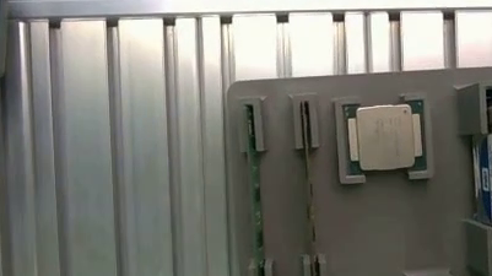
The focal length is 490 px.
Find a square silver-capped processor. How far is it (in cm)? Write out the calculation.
Position in the image: (387, 136)
Endpoints: (384, 105), (387, 169)
Span in the image = √((387 − 384)² + (169 − 105)²) = 64 px
Physical span ≈ 4.3 cm
Depth = focal length × physical span / span in the image = 490 × 4.3 / 64 = 32.9 cm
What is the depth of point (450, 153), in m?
0.341
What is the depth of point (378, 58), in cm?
34.6
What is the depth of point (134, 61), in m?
0.338
